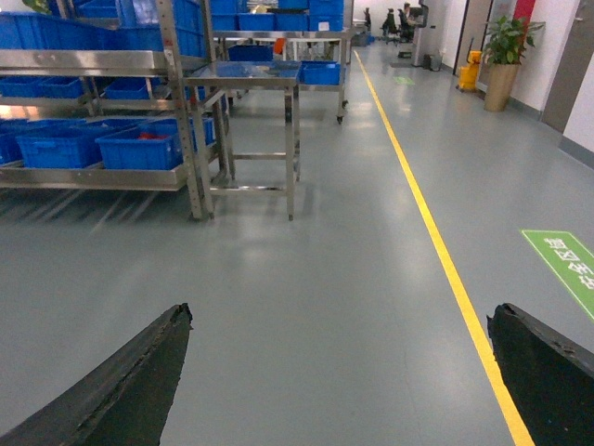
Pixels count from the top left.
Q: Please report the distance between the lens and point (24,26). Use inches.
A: 63.5 in
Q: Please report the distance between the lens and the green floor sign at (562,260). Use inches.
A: 72.6 in
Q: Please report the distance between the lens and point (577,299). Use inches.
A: 62.8 in
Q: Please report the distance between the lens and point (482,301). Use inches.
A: 62.4 in
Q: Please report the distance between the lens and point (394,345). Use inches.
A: 54.2 in
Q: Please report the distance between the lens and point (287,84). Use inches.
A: 69.6 in
